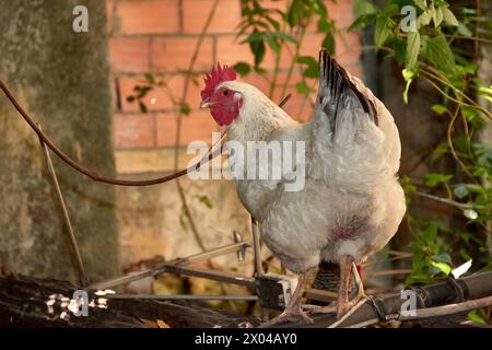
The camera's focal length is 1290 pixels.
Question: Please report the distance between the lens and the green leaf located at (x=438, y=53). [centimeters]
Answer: 201

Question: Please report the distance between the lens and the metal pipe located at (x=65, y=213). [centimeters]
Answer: 195

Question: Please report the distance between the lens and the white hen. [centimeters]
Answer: 174

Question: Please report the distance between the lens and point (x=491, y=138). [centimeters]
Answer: 258

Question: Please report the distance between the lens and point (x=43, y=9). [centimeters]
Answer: 240

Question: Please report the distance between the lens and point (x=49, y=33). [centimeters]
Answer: 241

